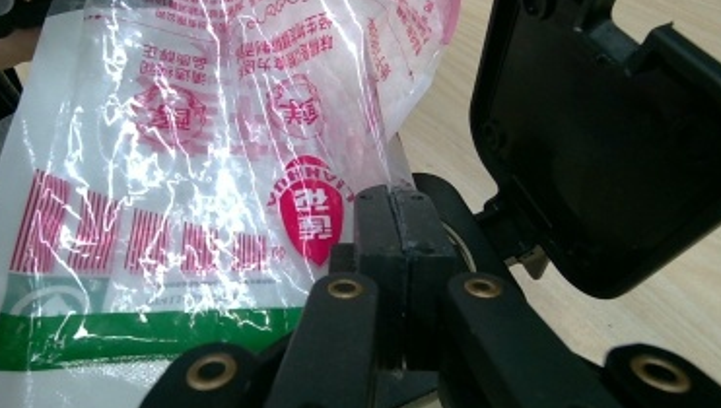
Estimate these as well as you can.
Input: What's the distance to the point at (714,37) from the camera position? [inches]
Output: roughly 11.3 in
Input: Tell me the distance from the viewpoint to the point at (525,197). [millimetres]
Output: roughly 135 mm
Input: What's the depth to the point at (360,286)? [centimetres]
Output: roughly 7.2 cm
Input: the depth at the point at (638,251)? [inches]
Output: roughly 3.8 in
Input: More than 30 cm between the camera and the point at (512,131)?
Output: no
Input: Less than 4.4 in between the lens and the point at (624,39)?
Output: yes
